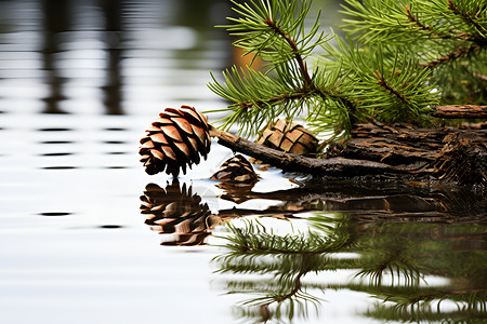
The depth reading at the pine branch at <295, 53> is 27.4 inches.
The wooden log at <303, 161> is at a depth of 27.6 inches.
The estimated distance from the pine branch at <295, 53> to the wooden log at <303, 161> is 3.4 inches.
